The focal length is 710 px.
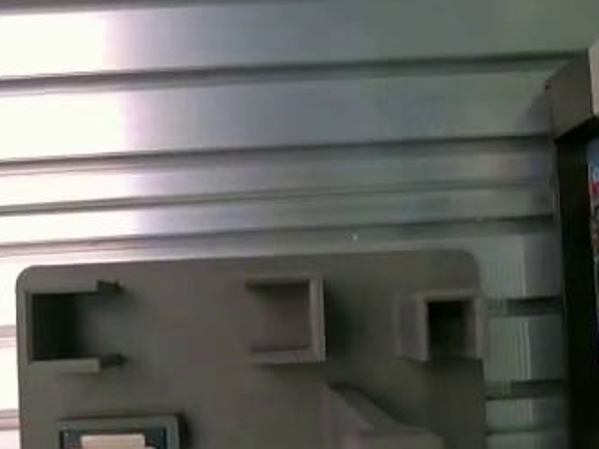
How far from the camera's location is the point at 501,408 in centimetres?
34.0

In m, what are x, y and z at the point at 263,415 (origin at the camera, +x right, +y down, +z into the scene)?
(-0.017, 0.090, 0.326)

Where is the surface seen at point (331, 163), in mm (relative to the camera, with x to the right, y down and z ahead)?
(15, -29, 348)

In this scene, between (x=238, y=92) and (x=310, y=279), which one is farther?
(x=238, y=92)

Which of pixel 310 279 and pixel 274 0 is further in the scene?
pixel 274 0

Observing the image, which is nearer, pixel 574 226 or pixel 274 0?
pixel 574 226

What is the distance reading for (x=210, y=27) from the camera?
35.1 centimetres

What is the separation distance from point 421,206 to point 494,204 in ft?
0.12

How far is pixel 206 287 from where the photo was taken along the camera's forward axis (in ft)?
1.09

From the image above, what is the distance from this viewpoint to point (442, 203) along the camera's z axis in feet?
1.15

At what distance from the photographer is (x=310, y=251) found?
0.34m

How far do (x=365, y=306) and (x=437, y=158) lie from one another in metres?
0.08

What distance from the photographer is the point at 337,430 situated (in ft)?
0.92

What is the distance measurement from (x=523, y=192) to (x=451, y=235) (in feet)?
0.14

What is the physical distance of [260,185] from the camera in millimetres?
345

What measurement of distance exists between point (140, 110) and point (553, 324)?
0.737ft

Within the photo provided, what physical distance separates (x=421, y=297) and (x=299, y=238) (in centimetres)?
7.3

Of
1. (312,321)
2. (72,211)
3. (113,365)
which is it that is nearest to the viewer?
(312,321)

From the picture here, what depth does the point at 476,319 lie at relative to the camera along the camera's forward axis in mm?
299

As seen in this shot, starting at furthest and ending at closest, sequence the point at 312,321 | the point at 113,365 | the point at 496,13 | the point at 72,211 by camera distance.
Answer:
the point at 496,13, the point at 72,211, the point at 113,365, the point at 312,321

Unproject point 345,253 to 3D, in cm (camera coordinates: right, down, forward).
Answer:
(2.2, 1.4, 33.9)

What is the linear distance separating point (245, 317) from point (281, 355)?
4.5 cm

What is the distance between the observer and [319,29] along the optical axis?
0.35 m
